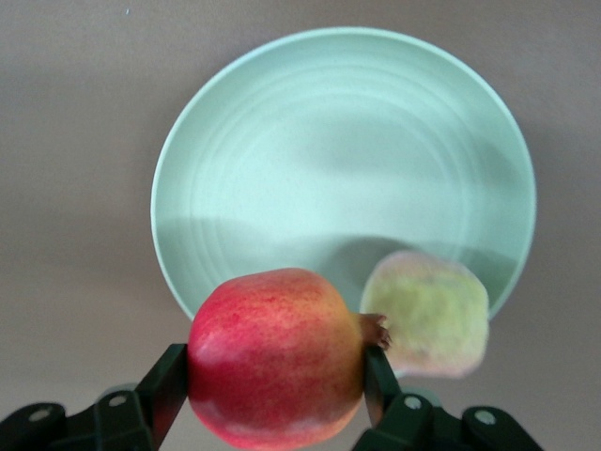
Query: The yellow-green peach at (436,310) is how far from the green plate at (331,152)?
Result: roughly 109 mm
